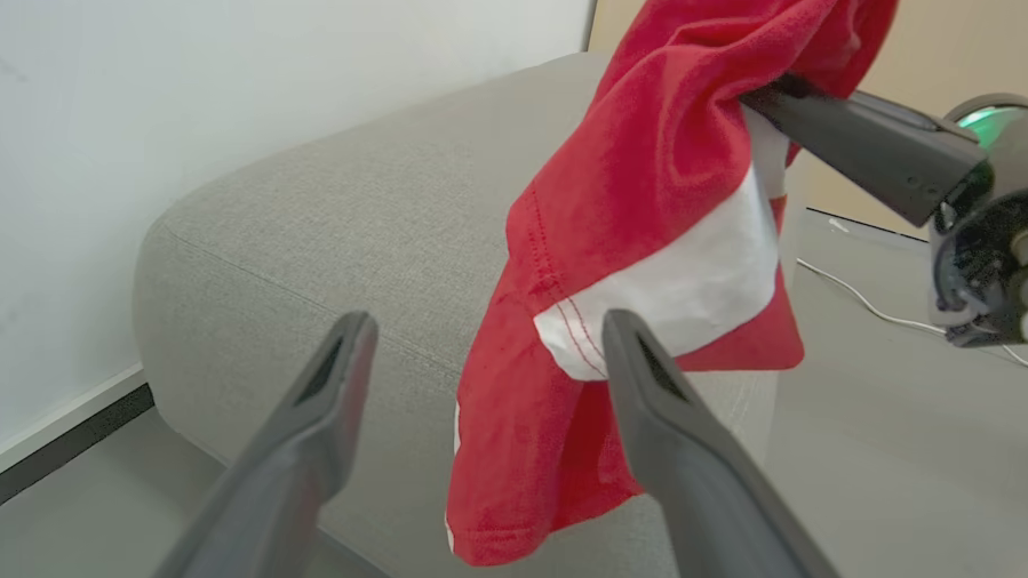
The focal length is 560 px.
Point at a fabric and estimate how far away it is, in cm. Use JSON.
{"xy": [648, 209], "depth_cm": 17.7}
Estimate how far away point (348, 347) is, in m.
0.097
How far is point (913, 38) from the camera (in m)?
1.262
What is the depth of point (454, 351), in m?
0.386
